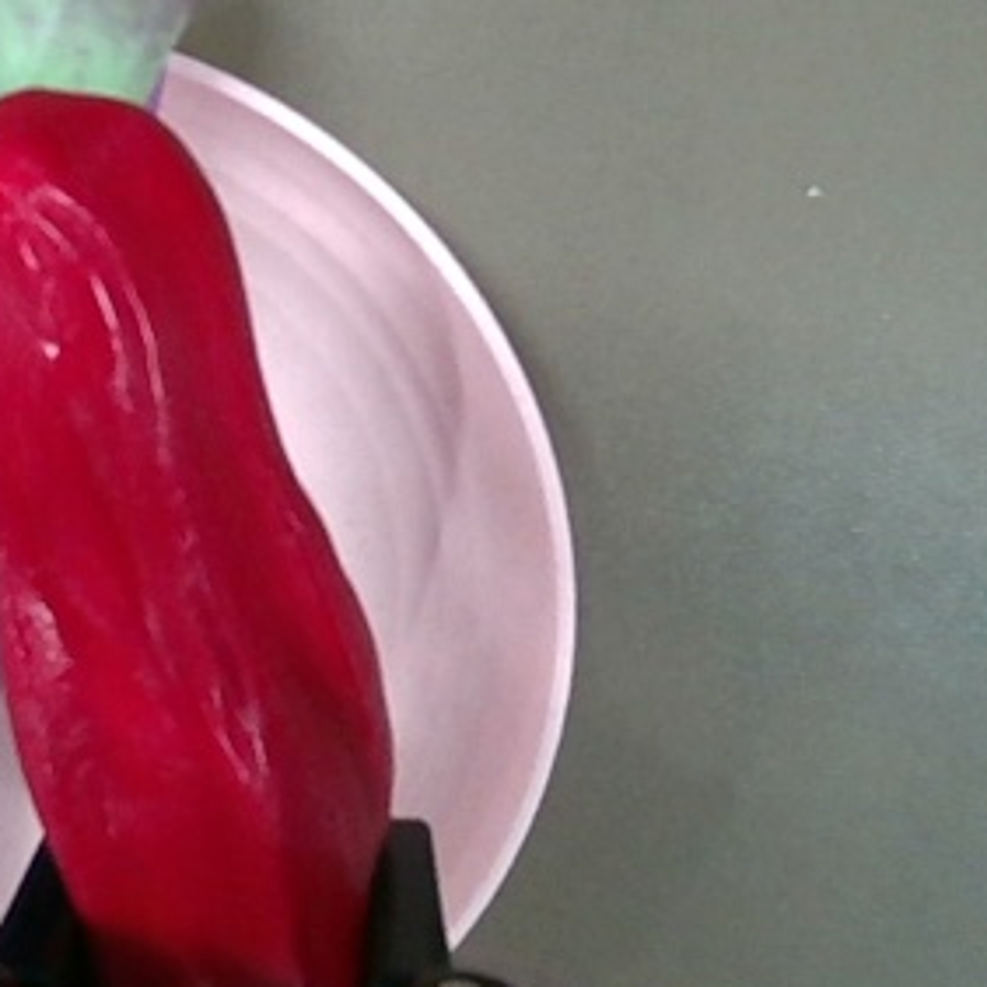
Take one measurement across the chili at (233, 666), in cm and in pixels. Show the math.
True size ≈ 3.6 cm
Edges: (8, 703), (374, 643)
Size in pixels = √((374 − 8)² + (703 − 643)²) = 371 px
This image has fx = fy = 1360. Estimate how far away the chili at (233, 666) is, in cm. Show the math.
Distance from the camera = focal length × true size ÷ size in pixels = 1360 × 3.6 ÷ 371 = 13.2 cm
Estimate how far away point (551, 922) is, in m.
0.265
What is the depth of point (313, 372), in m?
0.241
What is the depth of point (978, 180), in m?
0.244
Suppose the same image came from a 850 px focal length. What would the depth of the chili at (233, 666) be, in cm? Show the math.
Distance from the camera = focal length × true size ÷ size in pixels = 850 × 3.6 ÷ 371 = 8.2 cm
